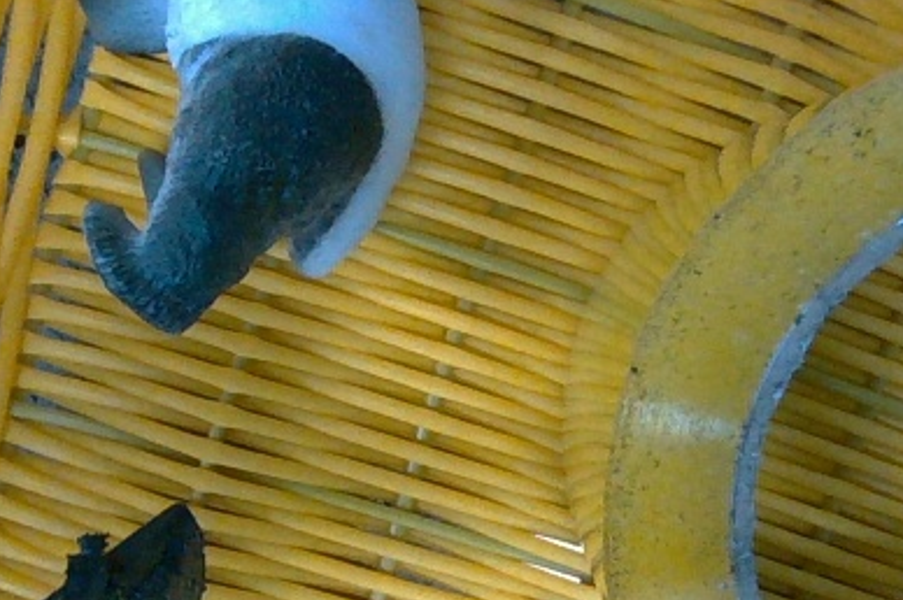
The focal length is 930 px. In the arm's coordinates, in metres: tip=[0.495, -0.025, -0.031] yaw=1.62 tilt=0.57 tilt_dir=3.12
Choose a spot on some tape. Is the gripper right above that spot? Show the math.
Tape: at (673, 503)
Going straight down, the gripper lands at: (589, 540)
Error right in the picture ≈ 0.009 m
Error up in the picture ≈ 0.005 m
Picture right, in the arm's axes = (cos(yaw), sin(yaw)) = (cos(1.62), sin(1.62)) = (-0.049, 0.999)
Picture up, in the arm's axes = (-sin(yaw), cos(yaw)) = (-0.999, -0.049)
Move = error right × picture right + error up × picture up = 0.009 × (-0.049, 0.999) + 0.005 × (-0.999, -0.049) = (-0.005, 0.009) m
Target = tip + move = (0.495, -0.025) + (-0.005, 0.009) = (0.490, -0.016) m
Distance to move = √((-0.005)² + 0.009²) = 0.010 m
Lined up (within 0.02 m)? 0.010 < 0.02, so yes
